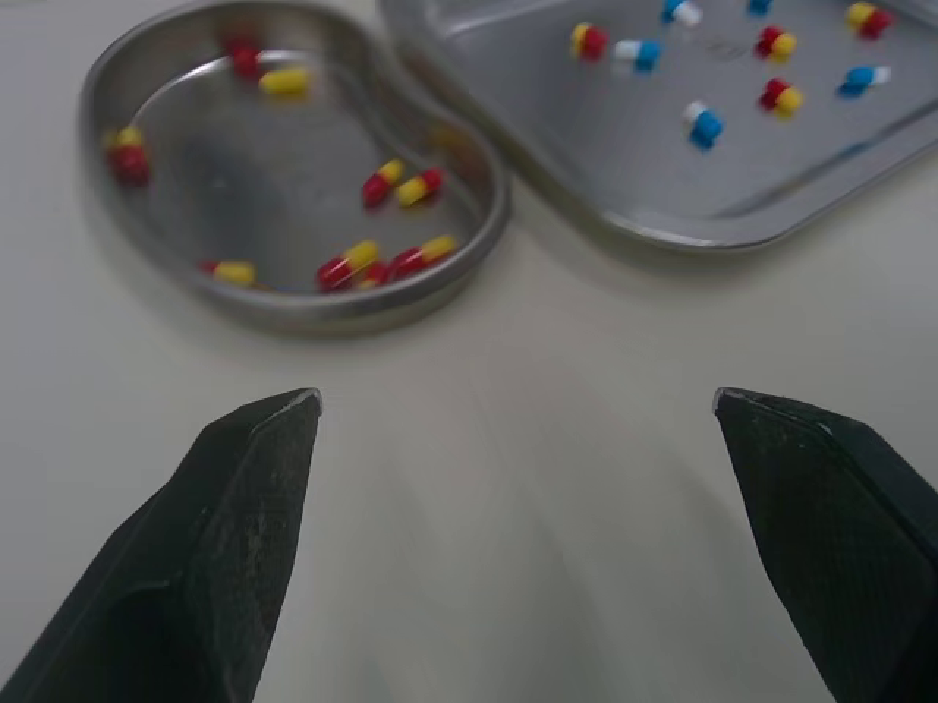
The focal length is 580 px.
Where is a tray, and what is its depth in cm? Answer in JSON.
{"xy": [258, 175], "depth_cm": 22.1}
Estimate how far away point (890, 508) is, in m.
0.062
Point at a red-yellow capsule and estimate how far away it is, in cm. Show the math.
Position in the image: (337, 271)
Endpoints: (318, 285), (377, 248)
Apparent size = √((377 - 318)² + (285 - 248)²) = 70 px
Actual size ≈ 2.2 cm
Distance from the camera = focal length × actual size / apparent size = 580 × 2.2 / 70 = 18.2 cm
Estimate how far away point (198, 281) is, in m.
0.162
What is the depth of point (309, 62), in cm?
25.8
